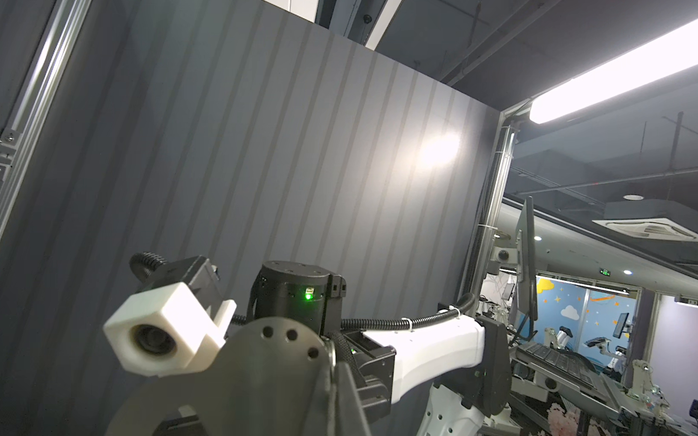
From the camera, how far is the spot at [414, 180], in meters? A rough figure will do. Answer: 0.74 m, roughly.
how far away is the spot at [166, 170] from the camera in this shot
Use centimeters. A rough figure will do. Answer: Close to 59 cm.
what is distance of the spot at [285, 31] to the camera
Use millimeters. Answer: Roughly 659 mm from the viewpoint.
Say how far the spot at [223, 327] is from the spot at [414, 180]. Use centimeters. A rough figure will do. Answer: It comes to 65 cm.
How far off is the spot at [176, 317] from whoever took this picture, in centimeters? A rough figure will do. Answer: About 12 cm from the camera.
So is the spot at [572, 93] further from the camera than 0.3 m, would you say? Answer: Yes.
